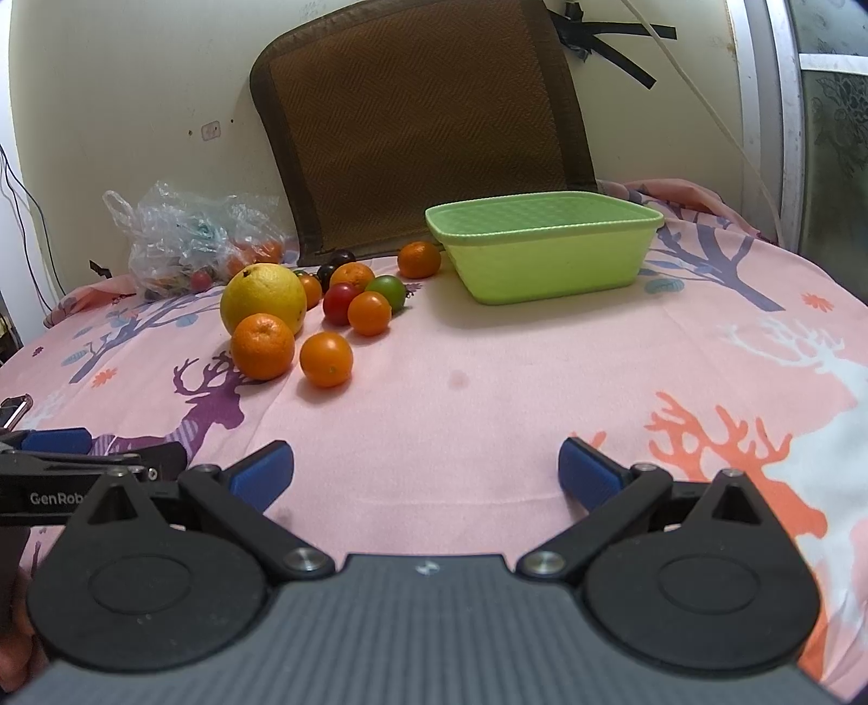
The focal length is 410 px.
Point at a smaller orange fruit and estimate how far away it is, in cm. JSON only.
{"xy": [263, 341], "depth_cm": 22.6}
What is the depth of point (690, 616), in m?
0.04
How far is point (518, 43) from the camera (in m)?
0.36
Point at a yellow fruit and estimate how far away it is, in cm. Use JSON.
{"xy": [272, 289], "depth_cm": 25.5}
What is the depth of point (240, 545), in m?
0.06
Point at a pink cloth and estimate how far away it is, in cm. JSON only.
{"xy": [733, 353], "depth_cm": 17.9}
